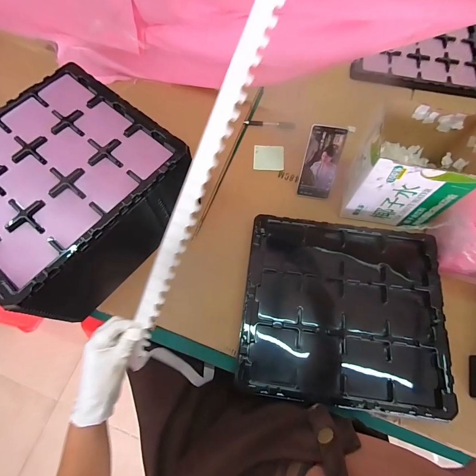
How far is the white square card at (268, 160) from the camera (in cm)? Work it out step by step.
Edge pixels: (253, 158), (284, 158)
True size across the line of sight ≈ 8.0 cm
Size in pixels = 284 − 253 = 31 px
Focal length ≈ 290 px
Depth = focal length × true size / size in pixels = 290 × 8.0 / 31 = 74.8 cm
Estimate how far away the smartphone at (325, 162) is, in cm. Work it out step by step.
Edge pixels: (330, 126), (313, 197)
True size across the line of sight ≈ 16.6 cm
Size in pixels = √((330 − 313)² + (197 − 126)²) = 73 px
Depth = focal length × true size / size in pixels = 290 × 16.6 / 73 = 65.9 cm
